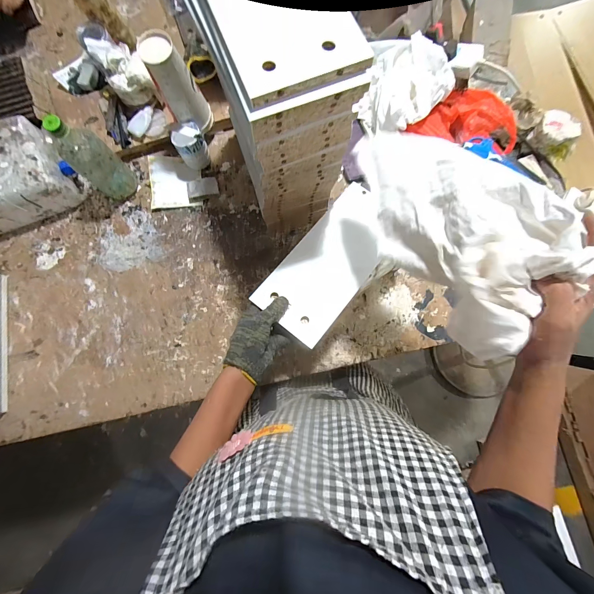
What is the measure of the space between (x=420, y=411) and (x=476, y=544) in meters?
1.201

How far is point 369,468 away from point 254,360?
8.77 inches

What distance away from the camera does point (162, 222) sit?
2.105ft

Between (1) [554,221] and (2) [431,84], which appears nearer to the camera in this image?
(1) [554,221]

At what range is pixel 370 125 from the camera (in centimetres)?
64.3

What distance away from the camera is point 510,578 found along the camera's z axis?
0.158 meters

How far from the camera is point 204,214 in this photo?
646 millimetres

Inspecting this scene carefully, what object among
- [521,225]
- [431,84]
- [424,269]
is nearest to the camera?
[521,225]

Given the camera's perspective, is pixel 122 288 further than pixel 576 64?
No

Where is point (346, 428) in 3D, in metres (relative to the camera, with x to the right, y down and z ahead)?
(0.049, 0.128, 0.282)

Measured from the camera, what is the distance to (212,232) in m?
0.639

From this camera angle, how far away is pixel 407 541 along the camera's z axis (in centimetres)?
18.1

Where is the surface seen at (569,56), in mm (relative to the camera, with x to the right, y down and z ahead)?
(942, -833, 1003)

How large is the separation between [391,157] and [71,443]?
1.491 m

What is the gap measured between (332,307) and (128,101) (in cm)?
60.9

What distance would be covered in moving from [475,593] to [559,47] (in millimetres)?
1528

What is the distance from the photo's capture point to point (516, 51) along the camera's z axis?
1.032 meters

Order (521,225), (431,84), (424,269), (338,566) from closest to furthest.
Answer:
(338,566) → (521,225) → (424,269) → (431,84)

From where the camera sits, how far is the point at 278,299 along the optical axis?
45.6 cm

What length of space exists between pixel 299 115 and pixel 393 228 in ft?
0.574

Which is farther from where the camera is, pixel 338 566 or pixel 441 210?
pixel 441 210

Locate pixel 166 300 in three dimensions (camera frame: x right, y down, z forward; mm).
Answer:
(-273, 8, 604)

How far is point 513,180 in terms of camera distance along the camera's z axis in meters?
0.307
